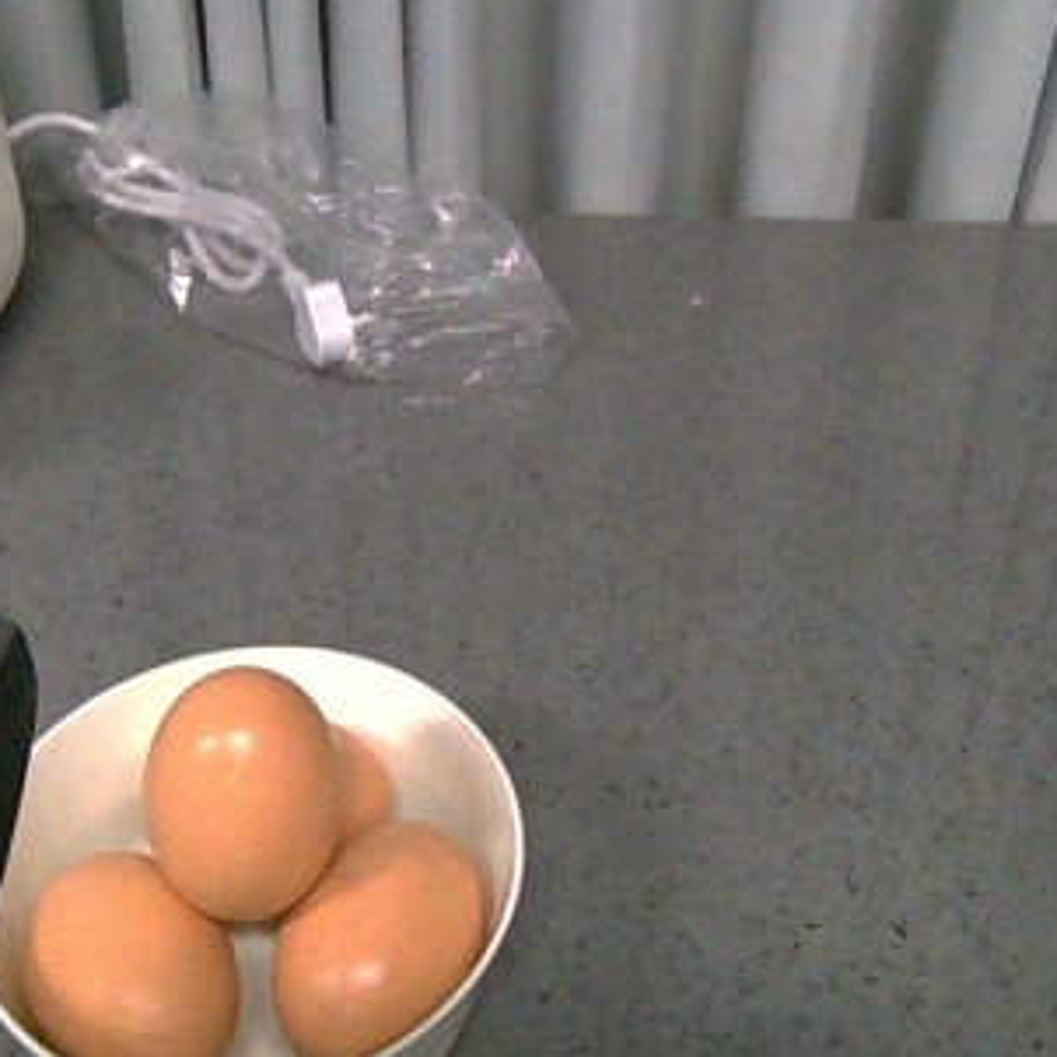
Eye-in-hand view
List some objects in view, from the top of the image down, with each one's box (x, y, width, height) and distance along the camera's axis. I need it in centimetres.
1. clear plastic bag: [14, 98, 560, 298], 59.5 cm
2. white power cord: [7, 112, 347, 256], 59.8 cm
3. brown egg: [144, 665, 196, 259], 27.9 cm
4. brown egg: [332, 724, 64, 120], 32.7 cm

